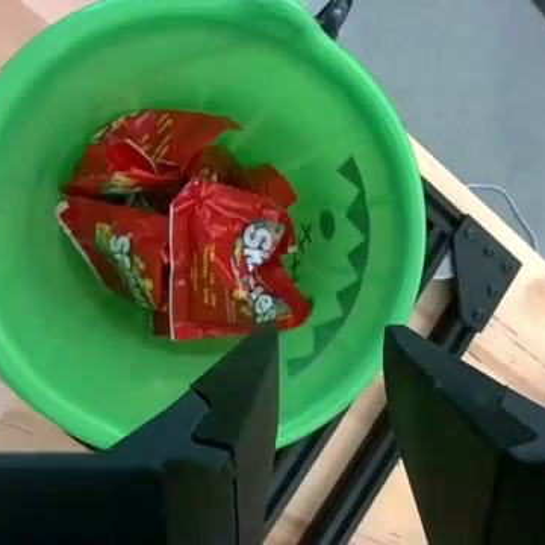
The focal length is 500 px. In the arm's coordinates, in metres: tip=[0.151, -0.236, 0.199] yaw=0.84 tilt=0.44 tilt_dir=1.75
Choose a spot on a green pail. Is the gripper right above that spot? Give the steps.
Green pail: pixel (194, 391)
Going straight down, the gripper lands at: (243, 303)
Offset right in the image ≈ -0.035 m
Offset up in the image ≈ 0.000 m
Image right, in the arm's axes = (cos(yaw), sin(yaw)) = (cos(0.84), sin(0.84)) = (0.667, 0.745)
Image up, in the arm's axes = (-sin(yaw), cos(yaw)) = (-0.745, 0.667)
Move = offset right × image right + offset up × image up = -0.035 × (0.667, 0.745) + 0.000 × (-0.745, 0.667) = (-0.023, -0.026) m
Goal = tip + move = (0.151, -0.236) + (-0.023, -0.026) = (0.128, -0.262) m
Length of the move = √((-0.023)² + (-0.026)²) = 0.035 m
Lined up (within 0.02 m)? 0.035 ≥ 0.02, so no
